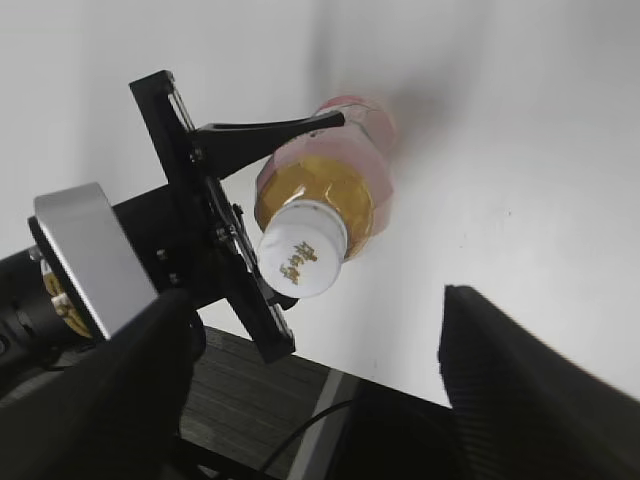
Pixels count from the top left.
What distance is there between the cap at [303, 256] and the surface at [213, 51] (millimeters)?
Around 336 millimeters.
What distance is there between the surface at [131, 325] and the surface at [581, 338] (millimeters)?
Around 342 millimeters.
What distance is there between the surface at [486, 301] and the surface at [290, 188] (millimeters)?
Around 108 millimeters.
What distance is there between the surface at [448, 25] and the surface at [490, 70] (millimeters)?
Around 45 millimeters.
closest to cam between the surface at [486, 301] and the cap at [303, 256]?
The surface at [486, 301] is the nearer one.
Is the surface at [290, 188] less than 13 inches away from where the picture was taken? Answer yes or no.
yes
